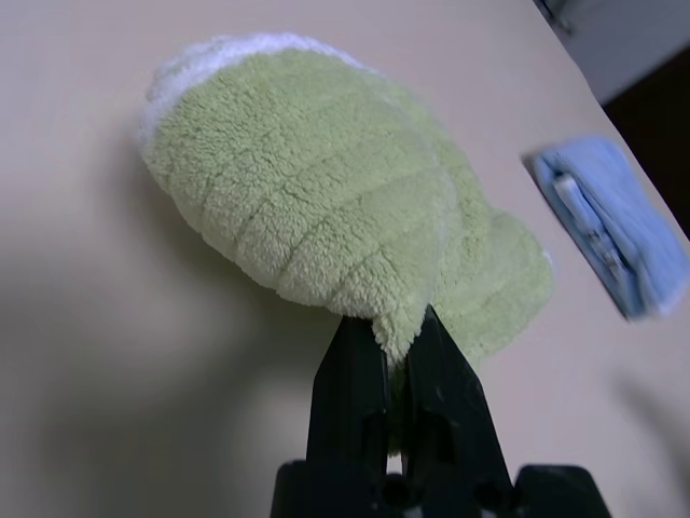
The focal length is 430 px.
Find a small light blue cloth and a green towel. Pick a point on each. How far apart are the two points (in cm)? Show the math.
Small light blue cloth: pixel (588, 182), depth ≈ 36.2 cm
Green towel: pixel (305, 164), depth ≈ 10.2 cm
Offset across the image ≈ 22.3 cm
Depth offset = 36.2 - 10.2 = 26.0 cm
Distance = sqrt(offset across the image^2 + depth offset^2) = sqrt(22.3^2 + 26.0^2) = 34.3 cm
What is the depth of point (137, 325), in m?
0.139
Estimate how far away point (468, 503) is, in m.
0.059
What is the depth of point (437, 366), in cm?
8.6
